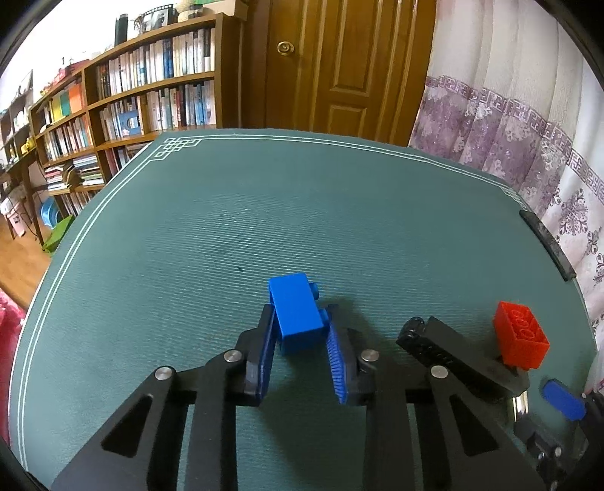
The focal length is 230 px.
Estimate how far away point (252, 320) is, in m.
0.133
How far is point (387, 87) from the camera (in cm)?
83.0
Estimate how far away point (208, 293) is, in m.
0.144
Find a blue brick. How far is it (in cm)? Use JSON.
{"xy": [292, 295], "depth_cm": 11.3}
